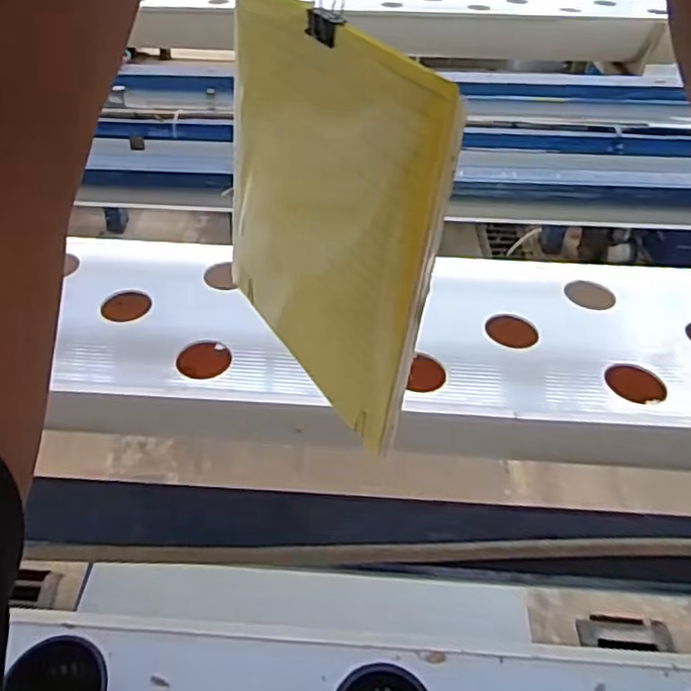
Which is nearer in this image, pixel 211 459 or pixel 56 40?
pixel 56 40

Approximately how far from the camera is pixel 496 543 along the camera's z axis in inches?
13.15

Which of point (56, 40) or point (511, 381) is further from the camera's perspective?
point (511, 381)

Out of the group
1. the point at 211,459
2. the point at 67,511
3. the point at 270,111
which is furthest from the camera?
the point at 211,459

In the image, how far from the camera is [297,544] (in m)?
0.34

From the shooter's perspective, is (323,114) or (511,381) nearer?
(323,114)

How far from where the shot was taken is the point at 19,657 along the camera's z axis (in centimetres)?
53.5

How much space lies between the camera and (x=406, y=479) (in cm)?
191.6

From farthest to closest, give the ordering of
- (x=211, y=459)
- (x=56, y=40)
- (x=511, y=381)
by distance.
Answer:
1. (x=211, y=459)
2. (x=511, y=381)
3. (x=56, y=40)

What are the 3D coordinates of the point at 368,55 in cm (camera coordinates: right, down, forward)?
(1.2, -14.1, 29.7)

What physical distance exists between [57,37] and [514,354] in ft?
2.41

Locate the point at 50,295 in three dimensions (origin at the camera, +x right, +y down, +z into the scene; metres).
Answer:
(-0.078, -0.013, 0.166)

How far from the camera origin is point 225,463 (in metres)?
1.96

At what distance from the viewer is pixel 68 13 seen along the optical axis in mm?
140

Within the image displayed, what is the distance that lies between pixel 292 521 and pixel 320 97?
22.2 cm

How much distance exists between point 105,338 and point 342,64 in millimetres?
608

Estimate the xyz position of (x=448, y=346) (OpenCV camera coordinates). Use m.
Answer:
(0.125, -0.004, 0.822)

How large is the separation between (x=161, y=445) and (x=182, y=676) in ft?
4.82

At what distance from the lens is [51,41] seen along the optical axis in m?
0.14

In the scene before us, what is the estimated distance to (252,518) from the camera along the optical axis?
0.33m

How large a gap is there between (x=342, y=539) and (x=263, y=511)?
41 millimetres

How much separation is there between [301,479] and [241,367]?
1199 mm

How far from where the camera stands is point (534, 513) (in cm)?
33.1
